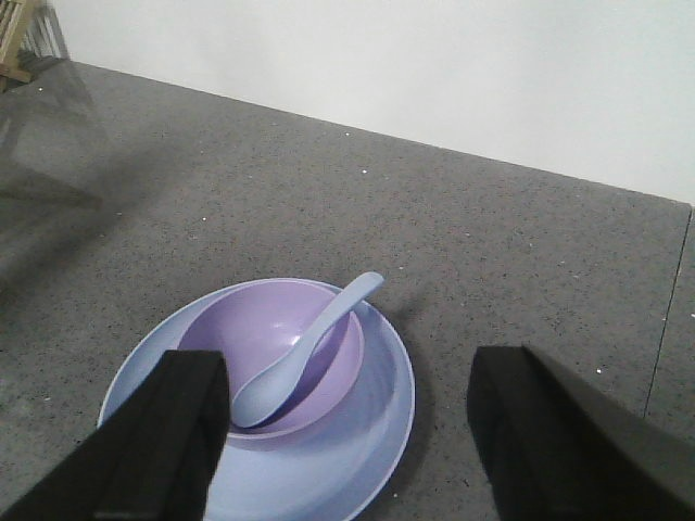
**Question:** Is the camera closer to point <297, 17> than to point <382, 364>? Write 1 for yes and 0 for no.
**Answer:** 0

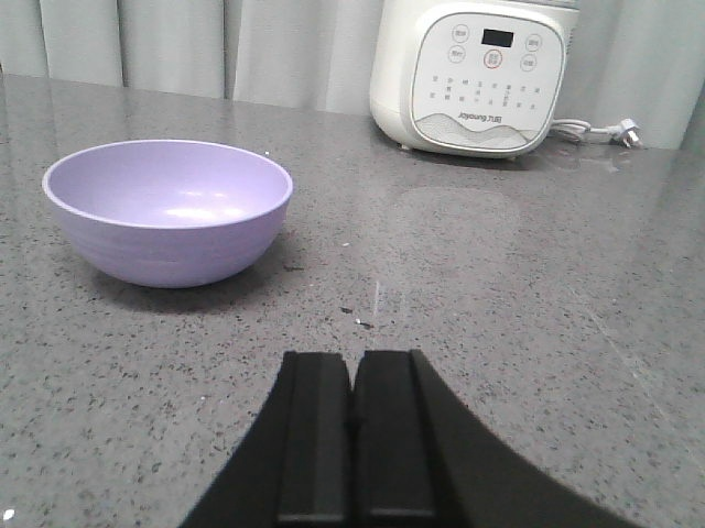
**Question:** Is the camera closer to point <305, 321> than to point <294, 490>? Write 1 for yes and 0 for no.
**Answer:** 0

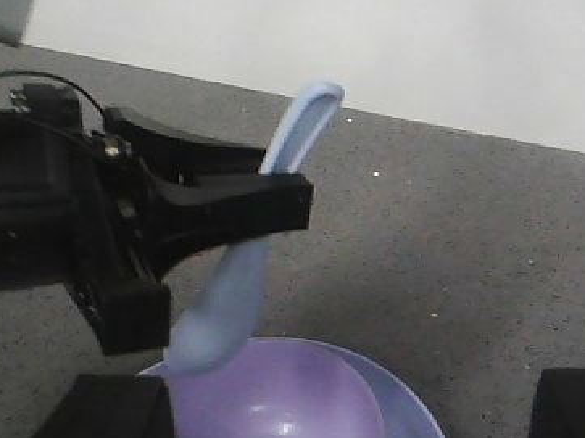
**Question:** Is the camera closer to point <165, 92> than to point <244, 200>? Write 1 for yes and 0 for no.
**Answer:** 0

